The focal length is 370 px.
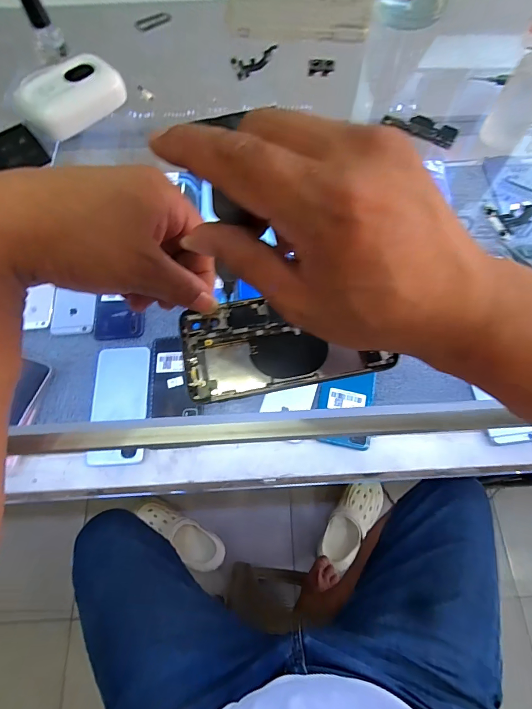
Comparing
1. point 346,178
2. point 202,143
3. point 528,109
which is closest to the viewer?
point 346,178

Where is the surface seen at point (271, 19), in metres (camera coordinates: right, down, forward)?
(0.006, -0.356, 0.389)

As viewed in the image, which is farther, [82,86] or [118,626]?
[118,626]

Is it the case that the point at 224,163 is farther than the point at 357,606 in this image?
No

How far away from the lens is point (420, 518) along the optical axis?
1.908 feet

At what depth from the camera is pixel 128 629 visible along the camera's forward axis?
0.51m

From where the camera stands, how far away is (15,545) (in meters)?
0.91

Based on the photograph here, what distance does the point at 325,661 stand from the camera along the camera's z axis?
48.1 centimetres

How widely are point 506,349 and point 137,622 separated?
59.4cm

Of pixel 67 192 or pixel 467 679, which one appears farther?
pixel 467 679

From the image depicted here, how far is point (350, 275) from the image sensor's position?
136 millimetres

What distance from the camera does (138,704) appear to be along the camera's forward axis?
464mm

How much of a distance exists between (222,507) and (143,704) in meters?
0.57

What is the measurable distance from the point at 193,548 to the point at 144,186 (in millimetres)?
1004

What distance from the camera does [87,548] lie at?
60.4 centimetres

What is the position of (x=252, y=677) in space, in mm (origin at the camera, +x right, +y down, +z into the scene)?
(-17, 415, 470)

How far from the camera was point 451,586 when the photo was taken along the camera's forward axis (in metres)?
0.52

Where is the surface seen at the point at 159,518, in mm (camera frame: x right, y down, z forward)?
(-287, 442, 989)

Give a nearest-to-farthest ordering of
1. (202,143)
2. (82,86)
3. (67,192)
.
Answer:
(202,143) → (67,192) → (82,86)

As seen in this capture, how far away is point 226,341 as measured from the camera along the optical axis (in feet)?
0.82

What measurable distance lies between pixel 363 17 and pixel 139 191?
37.7 centimetres

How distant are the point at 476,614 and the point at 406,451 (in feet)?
0.82

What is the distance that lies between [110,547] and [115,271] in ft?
1.83
